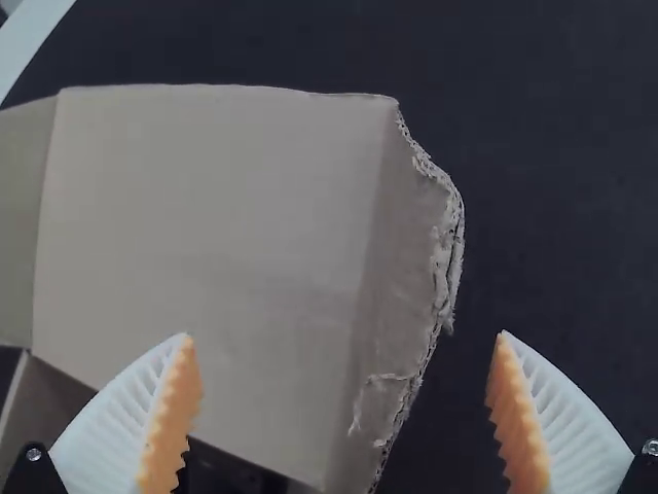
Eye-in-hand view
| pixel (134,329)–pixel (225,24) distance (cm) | 37 |
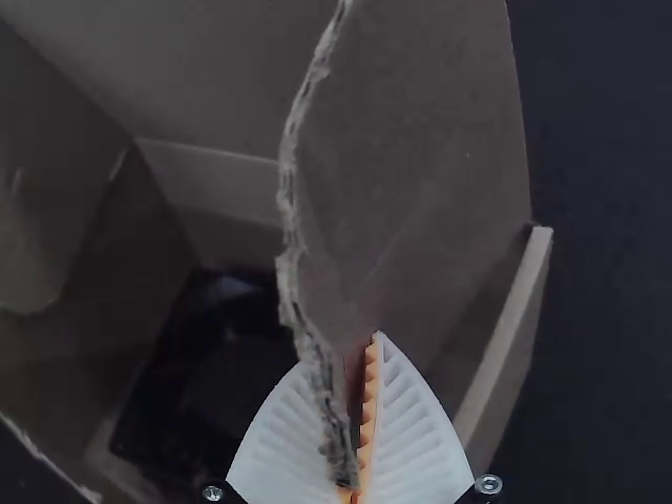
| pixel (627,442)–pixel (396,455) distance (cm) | 14 |
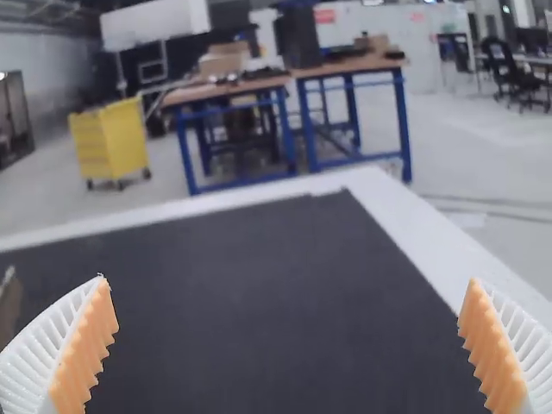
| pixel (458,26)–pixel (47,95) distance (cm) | 689 |
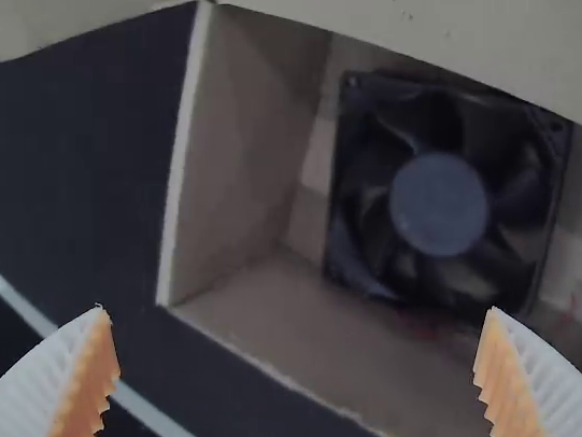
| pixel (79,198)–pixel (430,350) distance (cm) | 26 |
